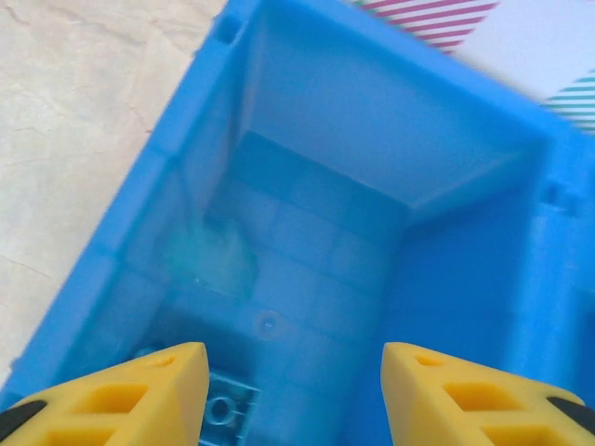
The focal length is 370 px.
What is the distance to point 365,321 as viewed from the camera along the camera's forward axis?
8.99 inches

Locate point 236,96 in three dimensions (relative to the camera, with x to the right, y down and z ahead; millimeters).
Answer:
(-26, -60, 171)

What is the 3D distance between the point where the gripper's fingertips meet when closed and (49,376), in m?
0.066

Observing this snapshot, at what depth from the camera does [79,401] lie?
0.064 m

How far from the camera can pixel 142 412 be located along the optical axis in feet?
0.196

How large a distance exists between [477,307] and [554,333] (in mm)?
27

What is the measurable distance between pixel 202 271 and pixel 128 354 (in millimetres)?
58

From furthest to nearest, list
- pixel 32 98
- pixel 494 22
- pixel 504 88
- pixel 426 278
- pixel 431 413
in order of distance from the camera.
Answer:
pixel 494 22 > pixel 32 98 > pixel 426 278 > pixel 504 88 > pixel 431 413

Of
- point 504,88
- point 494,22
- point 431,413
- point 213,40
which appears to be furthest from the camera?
point 494,22

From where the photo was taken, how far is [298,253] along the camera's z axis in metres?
0.228

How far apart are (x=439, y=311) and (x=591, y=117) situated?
0.814ft

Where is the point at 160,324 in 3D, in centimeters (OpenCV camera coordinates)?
(-7.3, 5.6, 20.3)

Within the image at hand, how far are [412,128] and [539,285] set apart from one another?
88mm

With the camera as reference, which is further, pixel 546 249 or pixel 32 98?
pixel 32 98

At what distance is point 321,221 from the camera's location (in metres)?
0.235

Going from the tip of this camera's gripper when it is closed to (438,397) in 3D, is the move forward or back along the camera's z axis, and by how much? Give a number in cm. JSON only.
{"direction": "back", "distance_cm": 2.9}

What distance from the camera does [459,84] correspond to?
14.6 centimetres

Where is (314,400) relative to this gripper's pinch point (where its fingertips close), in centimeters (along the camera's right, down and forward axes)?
(1.2, 6.8, 11.9)

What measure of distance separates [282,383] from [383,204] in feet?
0.426

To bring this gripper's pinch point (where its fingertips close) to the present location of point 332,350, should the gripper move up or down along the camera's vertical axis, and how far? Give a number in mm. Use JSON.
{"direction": "down", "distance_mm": 41}

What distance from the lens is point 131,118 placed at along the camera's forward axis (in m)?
0.231

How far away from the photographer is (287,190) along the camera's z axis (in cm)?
23.4

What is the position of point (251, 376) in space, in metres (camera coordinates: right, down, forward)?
(-0.023, 0.087, 0.208)

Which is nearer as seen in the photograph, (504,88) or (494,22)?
(504,88)

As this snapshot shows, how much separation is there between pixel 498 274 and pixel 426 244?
6.8cm

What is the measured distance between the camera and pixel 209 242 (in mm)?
218

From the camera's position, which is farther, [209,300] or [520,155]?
[209,300]
